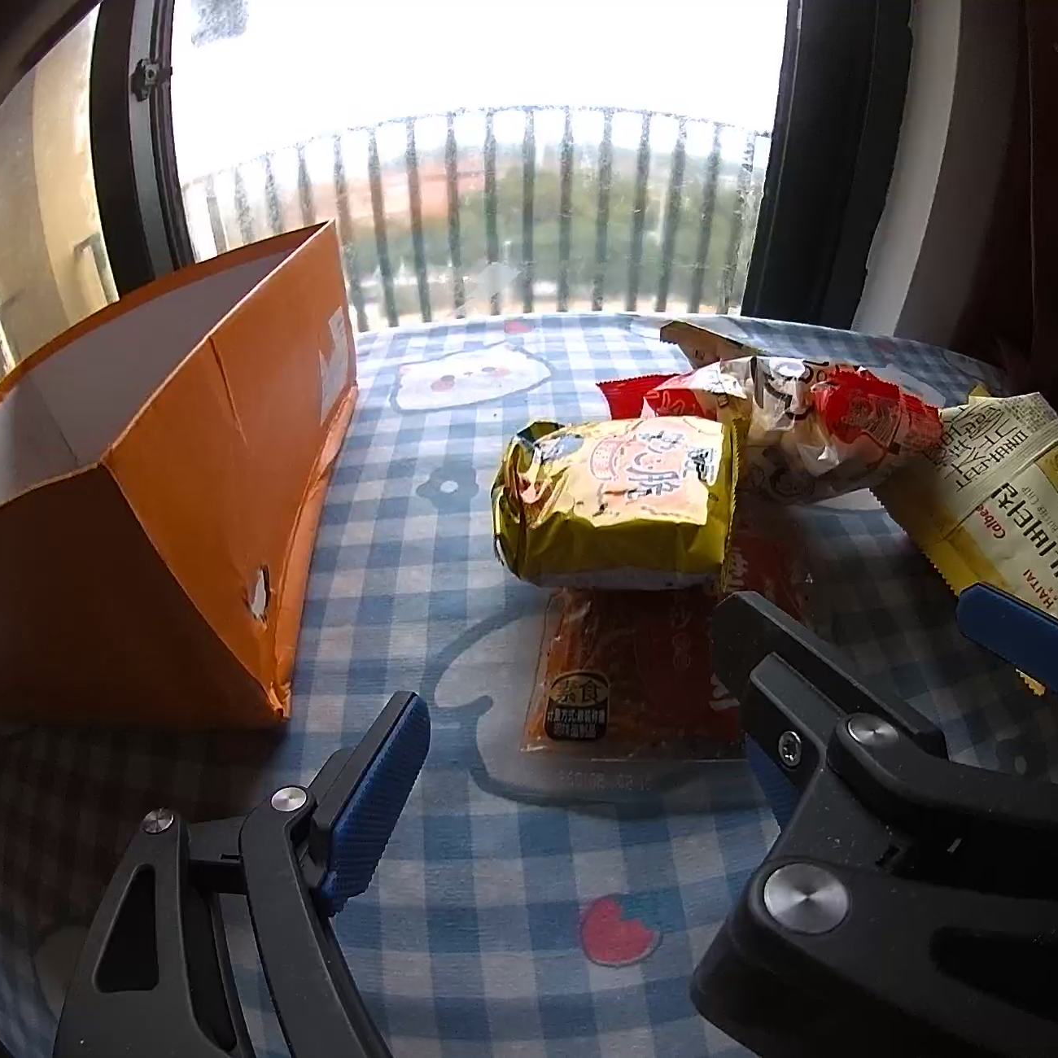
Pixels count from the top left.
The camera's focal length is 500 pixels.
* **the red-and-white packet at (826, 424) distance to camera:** 15 centimetres
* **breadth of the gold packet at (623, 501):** 8 centimetres
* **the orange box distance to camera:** 9 centimetres
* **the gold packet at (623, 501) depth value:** 15 centimetres
